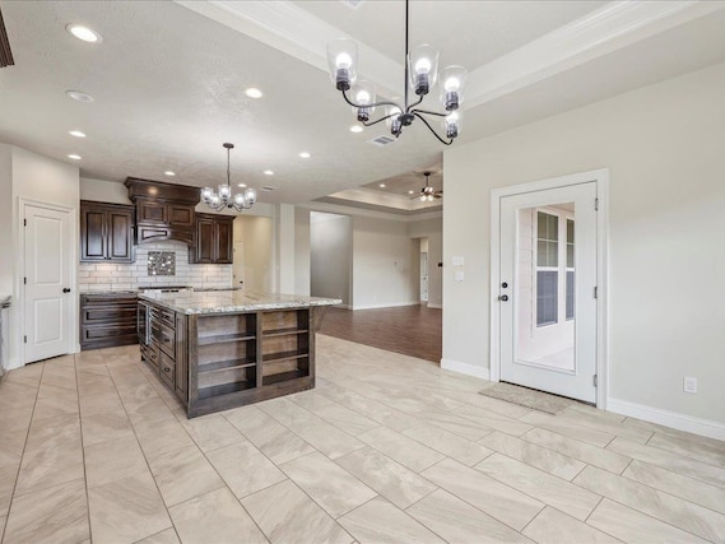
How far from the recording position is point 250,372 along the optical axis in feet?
11.4

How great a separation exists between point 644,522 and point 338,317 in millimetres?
7694

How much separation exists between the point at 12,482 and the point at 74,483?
380 millimetres

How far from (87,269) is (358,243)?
6.81 m

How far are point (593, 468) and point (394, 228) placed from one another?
10.0m

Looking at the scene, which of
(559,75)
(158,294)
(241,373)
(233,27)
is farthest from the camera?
(158,294)

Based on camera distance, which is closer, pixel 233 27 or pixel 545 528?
pixel 545 528

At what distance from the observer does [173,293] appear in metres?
4.29

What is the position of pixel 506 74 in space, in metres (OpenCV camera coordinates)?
(1.23, -1.70, 3.16)

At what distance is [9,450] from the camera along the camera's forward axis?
7.98 feet

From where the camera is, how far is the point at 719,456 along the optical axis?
251 centimetres

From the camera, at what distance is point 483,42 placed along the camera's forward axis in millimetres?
2967

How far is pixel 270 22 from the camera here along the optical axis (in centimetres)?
247

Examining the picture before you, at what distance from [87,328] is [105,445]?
12.3ft

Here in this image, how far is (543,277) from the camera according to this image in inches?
153

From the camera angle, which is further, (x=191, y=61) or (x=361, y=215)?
(x=361, y=215)

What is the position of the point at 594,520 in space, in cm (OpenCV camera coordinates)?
(115, 123, 184)

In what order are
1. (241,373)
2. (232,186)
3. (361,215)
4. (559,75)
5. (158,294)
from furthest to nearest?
1. (361,215)
2. (232,186)
3. (158,294)
4. (241,373)
5. (559,75)

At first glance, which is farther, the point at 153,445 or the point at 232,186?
the point at 232,186

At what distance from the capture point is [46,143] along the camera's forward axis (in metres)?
4.31

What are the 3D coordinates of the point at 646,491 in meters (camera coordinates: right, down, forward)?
(1.60, 1.23, 2.10)

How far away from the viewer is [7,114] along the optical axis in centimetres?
349

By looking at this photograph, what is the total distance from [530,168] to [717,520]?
9.90ft
